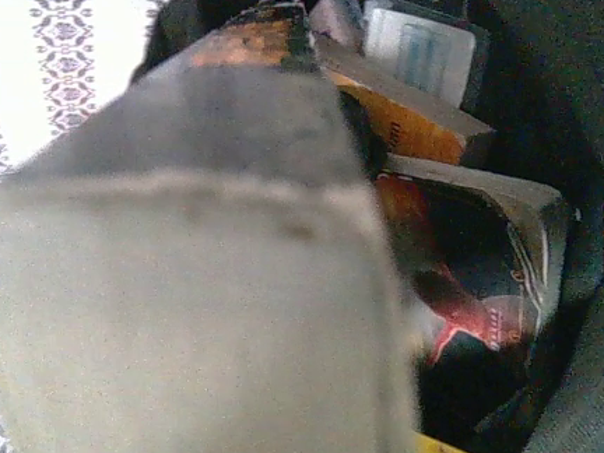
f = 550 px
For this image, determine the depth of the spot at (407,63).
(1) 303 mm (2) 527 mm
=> 1
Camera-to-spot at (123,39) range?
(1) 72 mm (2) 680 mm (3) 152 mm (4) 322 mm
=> 2
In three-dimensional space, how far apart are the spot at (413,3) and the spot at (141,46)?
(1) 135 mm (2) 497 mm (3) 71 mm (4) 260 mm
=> 2
